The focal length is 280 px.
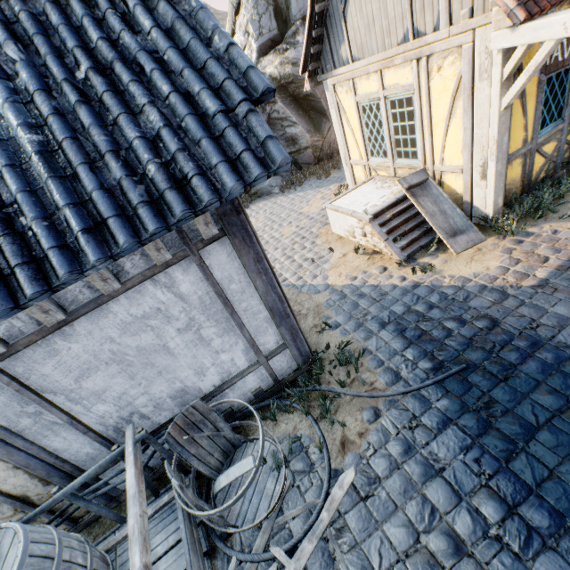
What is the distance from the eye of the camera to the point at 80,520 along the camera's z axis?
11.6ft

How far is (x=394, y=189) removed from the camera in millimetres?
6168

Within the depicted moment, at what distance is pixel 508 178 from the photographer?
5059 mm

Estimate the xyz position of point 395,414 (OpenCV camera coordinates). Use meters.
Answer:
(1.29, 1.51, 3.31)

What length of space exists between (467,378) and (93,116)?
4.29m

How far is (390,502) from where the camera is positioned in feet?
8.92

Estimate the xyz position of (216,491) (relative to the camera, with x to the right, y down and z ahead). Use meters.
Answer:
(-0.74, 2.25, 3.12)

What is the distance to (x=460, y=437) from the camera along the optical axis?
2.92 m

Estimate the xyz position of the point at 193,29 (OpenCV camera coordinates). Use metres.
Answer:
(-0.66, -1.85, 2.06)

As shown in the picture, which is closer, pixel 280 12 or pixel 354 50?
pixel 354 50

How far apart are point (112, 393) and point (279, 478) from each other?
6.78ft

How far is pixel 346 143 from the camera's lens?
7484 millimetres

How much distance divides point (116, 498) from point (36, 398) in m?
1.86

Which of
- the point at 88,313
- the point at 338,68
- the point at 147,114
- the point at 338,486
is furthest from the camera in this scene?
the point at 338,68

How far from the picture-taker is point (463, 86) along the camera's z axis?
171 inches

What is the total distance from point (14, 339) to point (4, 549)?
177 centimetres

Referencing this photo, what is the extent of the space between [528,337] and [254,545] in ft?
12.6

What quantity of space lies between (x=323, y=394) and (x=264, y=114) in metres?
10.7

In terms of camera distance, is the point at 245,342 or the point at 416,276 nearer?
the point at 245,342

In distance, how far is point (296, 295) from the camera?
576cm

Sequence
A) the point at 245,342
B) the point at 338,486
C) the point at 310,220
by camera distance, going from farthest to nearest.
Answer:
1. the point at 310,220
2. the point at 245,342
3. the point at 338,486

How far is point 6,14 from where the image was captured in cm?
195

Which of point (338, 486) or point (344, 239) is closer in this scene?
point (338, 486)
